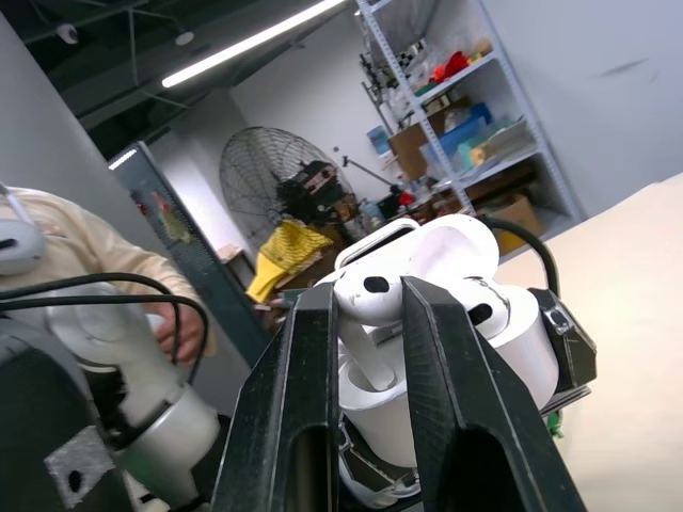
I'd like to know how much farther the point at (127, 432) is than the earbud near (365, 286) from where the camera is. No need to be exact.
I'd say 16 cm.
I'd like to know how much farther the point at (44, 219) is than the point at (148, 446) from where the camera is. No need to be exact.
I'd say 58 cm.
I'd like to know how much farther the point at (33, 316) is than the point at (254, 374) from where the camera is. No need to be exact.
I'd say 17 cm.
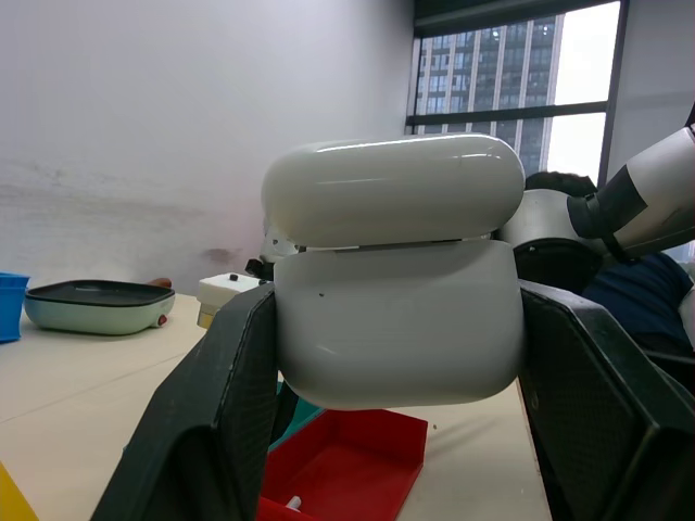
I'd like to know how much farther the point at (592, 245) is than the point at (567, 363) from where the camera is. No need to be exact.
I'd say 23 cm.
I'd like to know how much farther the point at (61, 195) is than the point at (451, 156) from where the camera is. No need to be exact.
I'd say 76 cm.
